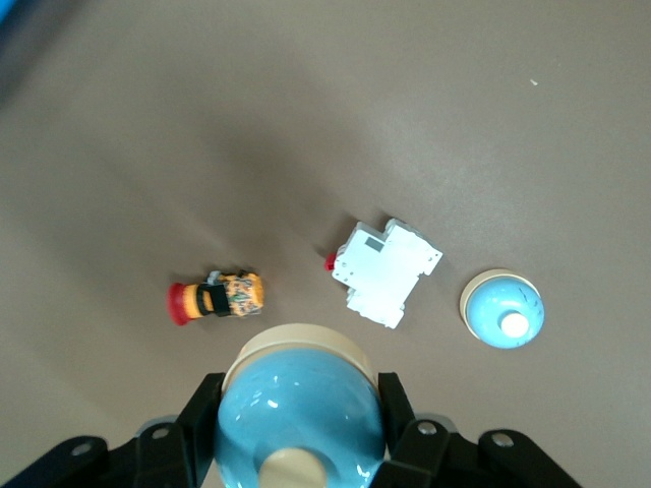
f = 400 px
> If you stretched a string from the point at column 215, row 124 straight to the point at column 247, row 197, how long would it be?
My estimate is 7 cm.
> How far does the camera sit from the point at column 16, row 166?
35 cm.
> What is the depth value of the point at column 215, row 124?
Roughly 32 cm from the viewpoint.
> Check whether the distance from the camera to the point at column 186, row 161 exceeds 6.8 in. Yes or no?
Yes
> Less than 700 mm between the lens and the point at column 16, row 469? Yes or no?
Yes
